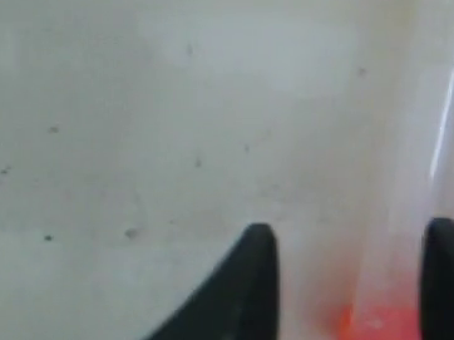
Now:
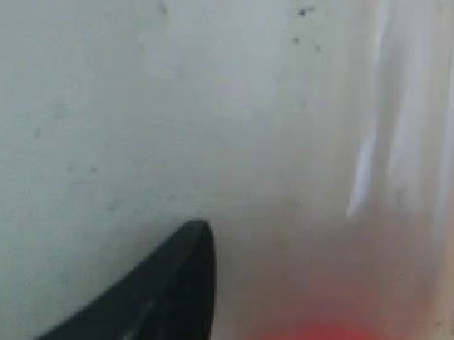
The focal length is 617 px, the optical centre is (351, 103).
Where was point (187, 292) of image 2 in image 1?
on the gripper
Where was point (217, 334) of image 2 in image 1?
[316, 321]
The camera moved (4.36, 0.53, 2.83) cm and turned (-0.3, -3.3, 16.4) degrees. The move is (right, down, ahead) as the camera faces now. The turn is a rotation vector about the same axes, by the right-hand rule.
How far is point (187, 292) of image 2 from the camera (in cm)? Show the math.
Match in image 1: it moves with the camera, so can't triangulate
Depth ≈ 9.9 cm
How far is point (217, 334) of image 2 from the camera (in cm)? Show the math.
Match in image 1: (316, 321)
Lens distortion: small
With the camera's turn undone = (316, 321) rotated by (0.3, 3.3, -16.4) degrees = (414, 314)
Disparity in x = 414 - 217 = 197 px
Pixels from centre = 414 - 351 = 63 px
Depth = (focal length × move right - pixels from centre × move ahead) / disparity = (617 × 4.36 - 63 × 2.83) / 197 = (2690.12 - 178.29) / 197 = 2511.83 / 197 = 12.8 cm
